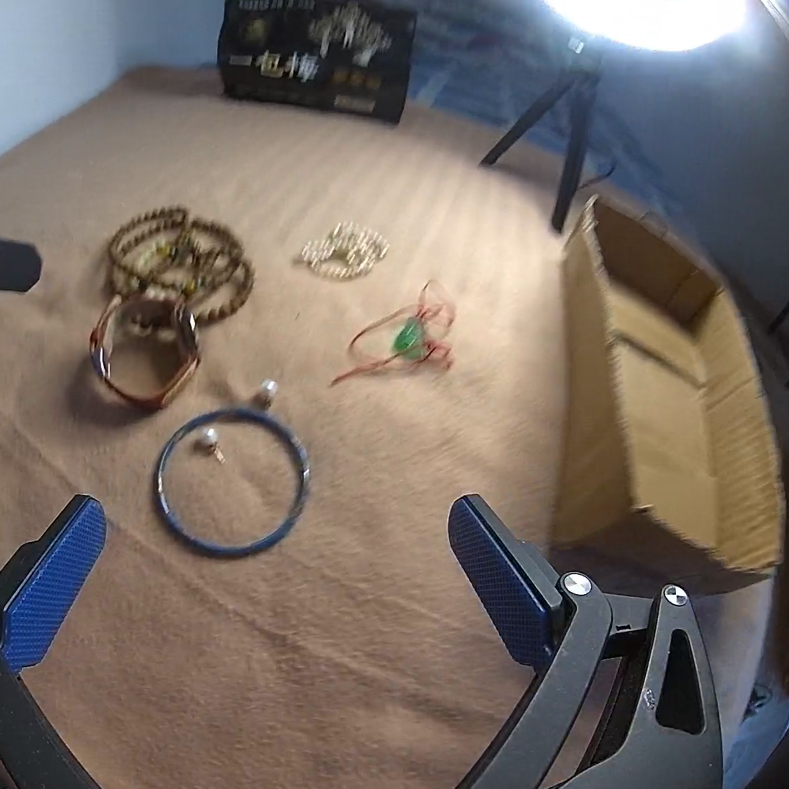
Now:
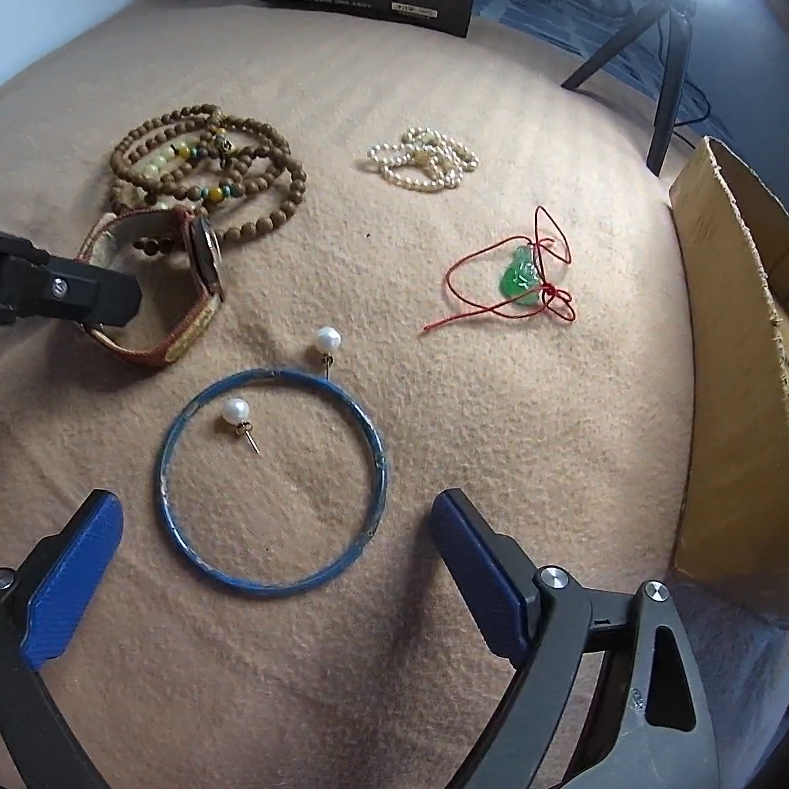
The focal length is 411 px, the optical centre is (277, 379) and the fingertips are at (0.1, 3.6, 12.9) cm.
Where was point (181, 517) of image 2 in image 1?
[173, 505]
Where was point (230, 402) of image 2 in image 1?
[204, 430]
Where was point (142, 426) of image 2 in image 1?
[144, 448]
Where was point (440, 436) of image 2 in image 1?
[345, 447]
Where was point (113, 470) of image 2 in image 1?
[123, 477]
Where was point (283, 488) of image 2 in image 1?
[241, 485]
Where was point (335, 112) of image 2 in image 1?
[279, 212]
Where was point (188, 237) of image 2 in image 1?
[175, 320]
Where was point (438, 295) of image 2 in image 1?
[345, 356]
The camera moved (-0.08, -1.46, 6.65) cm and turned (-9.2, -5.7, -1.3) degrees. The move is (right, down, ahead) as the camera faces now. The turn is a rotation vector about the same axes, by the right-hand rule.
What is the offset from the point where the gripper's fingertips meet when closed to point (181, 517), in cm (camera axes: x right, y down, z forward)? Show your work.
Same point in image 1: (173, 505)
Lens distortion: small
Corrected for the turn = (173, 505) rotated by (9.2, 5.7, 1.3) degrees = (216, 432)
Shift in y = 432 - 517 = -85 px
Pixels from centre = 432 - 379 = 53 px
Depth = (focal length · move down - pixels from centre · move ahead) / shift = (411 · (-1.46) - 53 · 6.65) / (-85) = (-600.06 - 352.45) / (-85) = -952.51 / (-85) = 11.2 cm
Right of the camera ≈ -2.8 cm
Down from the camera ≈ 4.0 cm
From the fingertips = (right, down, depth) - fingertips = (-2.8, 4.0, 11.2) - (0.1, 3.6, 12.9) = (-2.9, 0.4, -1.7) cm
Between the fingers? maybe
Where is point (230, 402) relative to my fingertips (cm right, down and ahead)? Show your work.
Same point in image 1: (204, 430)
Lens distortion: small
Corrected for the turn = (204, 430) rotated by (9.2, 5.7, 1.3) degrees = (246, 362)
Shift in y = 362 - 402 = -40 px
Pixels from centre = 362 - 379 = -17 px
Depth = (focal length · move down - pixels from centre · move ahead) / shift = (411 · (-1.46) - (-17) · 6.65) / (-40) = (-600.06 - (-113.05)) / (-40) = -487.01 / (-40) = 12.2 cm
Right of the camera = (x - centre x) · depth / focal length = (230 - 277) · 12.2 / 411 = -1.4 cm
Down from the camera = (y - centre y) · depth / focal length = (402 - 379) · 12.2 / 411 = 0.7 cm
From the fingertips = (right, down, depth) - fingertips = (-1.4, 0.7, 12.2) - (0.1, 3.6, 12.9) = (-1.5, -2.9, -0.7) cm
Between the fingers? no
